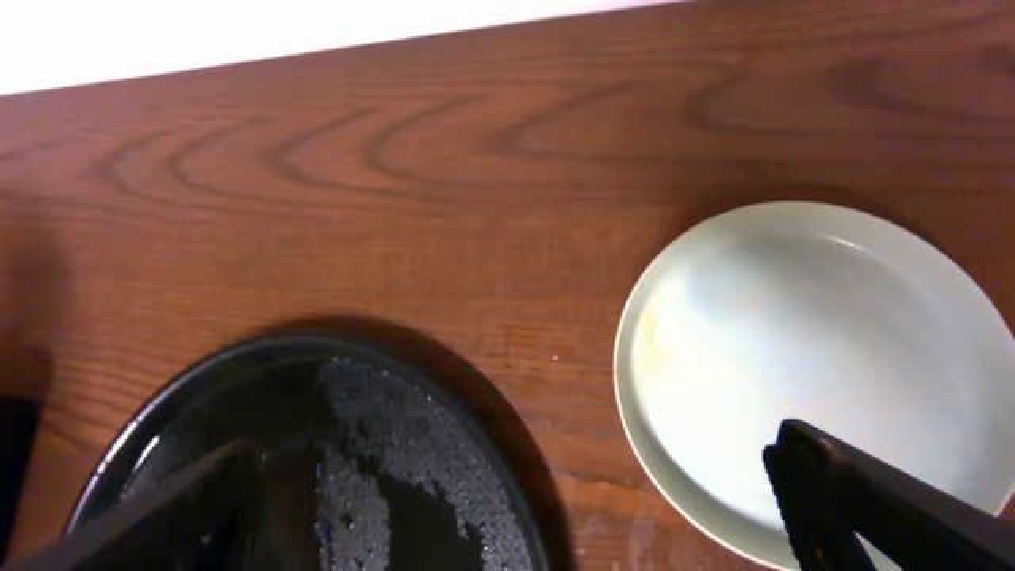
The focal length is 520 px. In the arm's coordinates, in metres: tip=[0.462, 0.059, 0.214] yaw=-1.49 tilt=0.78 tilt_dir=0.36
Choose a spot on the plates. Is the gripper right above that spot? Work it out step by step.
Plates: at (809, 398)
Where the gripper would land: (604, 460)
Offset right in the image: about 0.111 m
Offset up in the image: about 0.032 m
Image right, in the arm's axes = (cos(yaw), sin(yaw)) = (cos(-1.49), sin(-1.49)) = (0.081, -0.997)
Image up, in the arm's axes = (-sin(yaw), cos(yaw)) = (0.997, 0.081)
Move = offset right * image right + offset up * image up = 0.111 * (0.081, -0.997) + 0.032 * (0.997, 0.081) = (0.041, -0.108) m
Target = tip + move = (0.462, 0.059) + (0.041, -0.108) = (0.503, -0.049) m
Distance to move = sqrt(0.041^2 + (-0.108)^2) = 0.116 m
Lined up (within 0.02 m)? 0.116 >= 0.02, so no
